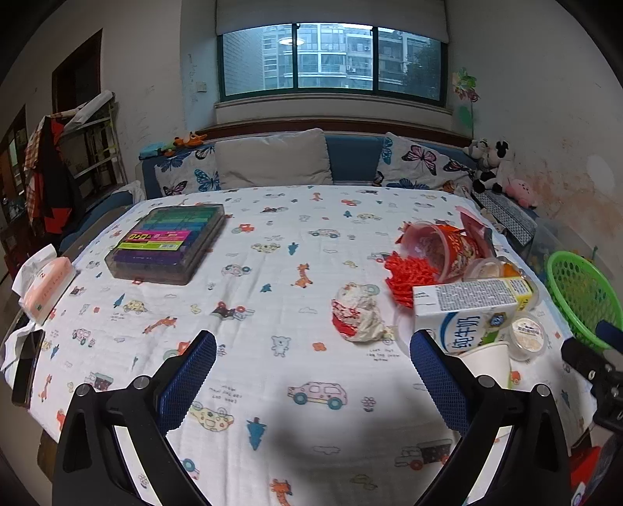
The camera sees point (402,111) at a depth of 158.8 centimeters.
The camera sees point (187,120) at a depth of 121.7 centimeters.
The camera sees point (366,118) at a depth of 160.6 centimeters.
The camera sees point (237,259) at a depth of 37.1 centimeters.
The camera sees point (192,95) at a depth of 119.3 centimeters.
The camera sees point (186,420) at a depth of 17.0 centimeters.
